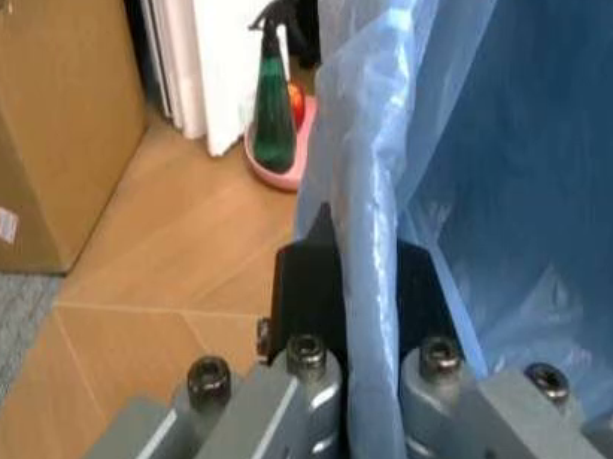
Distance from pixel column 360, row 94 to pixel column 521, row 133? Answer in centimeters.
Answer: around 16 centimeters
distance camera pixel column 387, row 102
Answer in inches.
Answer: around 4 inches
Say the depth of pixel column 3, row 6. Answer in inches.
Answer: around 22 inches
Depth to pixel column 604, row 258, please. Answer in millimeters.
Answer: around 229 millimeters
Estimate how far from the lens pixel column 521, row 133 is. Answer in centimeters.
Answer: around 23 centimeters
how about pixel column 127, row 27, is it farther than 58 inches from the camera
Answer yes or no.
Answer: no
